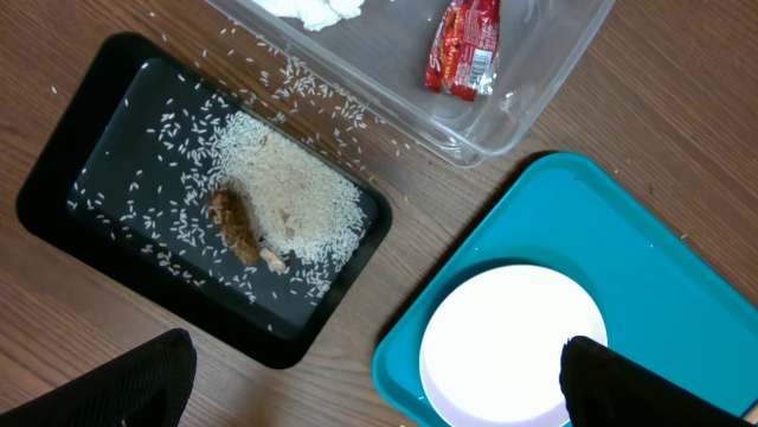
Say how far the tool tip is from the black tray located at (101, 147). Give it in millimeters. 361
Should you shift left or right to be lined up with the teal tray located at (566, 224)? right
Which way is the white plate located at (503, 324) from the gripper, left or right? right
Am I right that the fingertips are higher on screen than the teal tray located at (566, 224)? no
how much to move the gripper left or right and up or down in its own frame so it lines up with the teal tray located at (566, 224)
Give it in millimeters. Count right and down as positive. (183, 103)
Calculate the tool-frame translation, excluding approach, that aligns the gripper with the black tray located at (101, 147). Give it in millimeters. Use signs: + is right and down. (-250, 23)
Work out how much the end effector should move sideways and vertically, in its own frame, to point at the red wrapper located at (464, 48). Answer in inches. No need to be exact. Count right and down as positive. (3, -2)
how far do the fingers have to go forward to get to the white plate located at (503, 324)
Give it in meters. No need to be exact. 0.23
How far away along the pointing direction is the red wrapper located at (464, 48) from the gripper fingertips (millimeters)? 279
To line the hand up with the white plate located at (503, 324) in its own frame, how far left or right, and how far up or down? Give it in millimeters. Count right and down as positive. (123, 197)
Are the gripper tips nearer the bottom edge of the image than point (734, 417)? no
